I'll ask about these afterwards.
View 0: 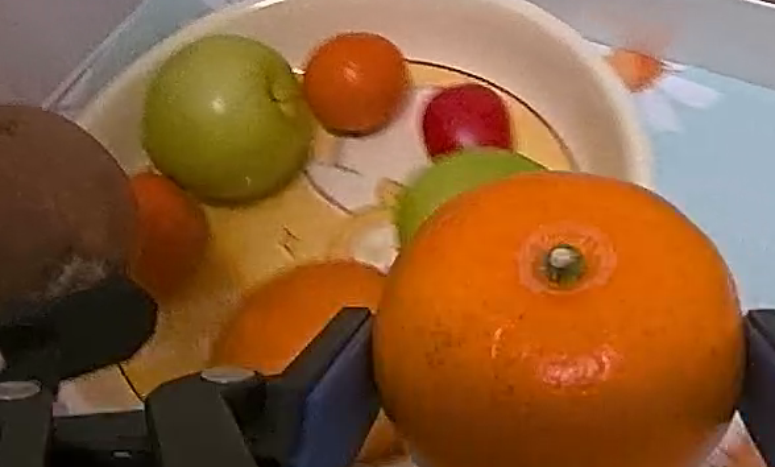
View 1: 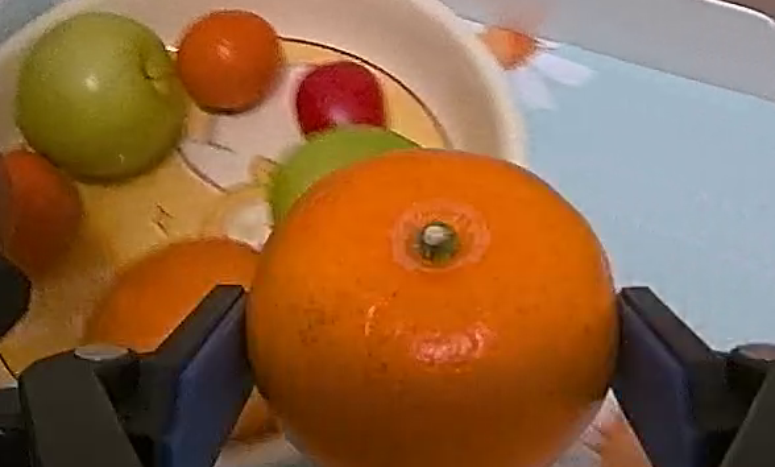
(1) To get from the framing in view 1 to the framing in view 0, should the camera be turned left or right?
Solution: Left
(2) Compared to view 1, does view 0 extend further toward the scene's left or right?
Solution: Left
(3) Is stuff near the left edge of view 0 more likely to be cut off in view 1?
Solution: Yes
